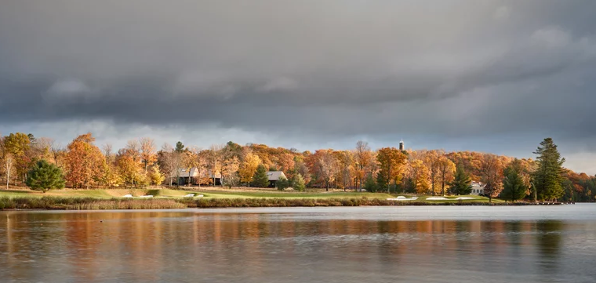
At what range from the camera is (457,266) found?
53.7ft

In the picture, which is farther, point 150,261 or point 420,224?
point 420,224

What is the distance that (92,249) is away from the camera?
70.4 ft

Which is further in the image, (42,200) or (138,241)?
(42,200)

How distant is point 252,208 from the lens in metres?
69.4

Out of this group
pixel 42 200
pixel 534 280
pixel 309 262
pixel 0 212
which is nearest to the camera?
pixel 534 280

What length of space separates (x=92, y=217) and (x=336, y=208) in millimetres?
36904

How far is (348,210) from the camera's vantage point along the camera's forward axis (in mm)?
64312

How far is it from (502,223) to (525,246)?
16.9m

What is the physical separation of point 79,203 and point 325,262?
5619cm

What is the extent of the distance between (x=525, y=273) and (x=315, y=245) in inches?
382

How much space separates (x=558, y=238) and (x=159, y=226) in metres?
25.0

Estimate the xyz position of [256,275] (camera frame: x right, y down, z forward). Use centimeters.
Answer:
(-123, 400, 1481)

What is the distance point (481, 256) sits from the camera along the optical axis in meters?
18.7

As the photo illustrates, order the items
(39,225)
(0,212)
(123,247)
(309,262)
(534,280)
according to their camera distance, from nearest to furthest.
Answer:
(534,280)
(309,262)
(123,247)
(39,225)
(0,212)

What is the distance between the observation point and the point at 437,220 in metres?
42.3

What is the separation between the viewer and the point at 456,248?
69.3ft

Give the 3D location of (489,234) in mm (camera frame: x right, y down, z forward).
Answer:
(10842, 5277, 28062)

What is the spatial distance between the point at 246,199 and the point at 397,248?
58375 mm

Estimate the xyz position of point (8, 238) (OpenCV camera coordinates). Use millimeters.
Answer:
(-15317, 5140, 26234)

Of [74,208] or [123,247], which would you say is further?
[74,208]

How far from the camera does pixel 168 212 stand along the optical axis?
58.6 meters

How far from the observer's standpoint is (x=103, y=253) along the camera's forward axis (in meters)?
20.2
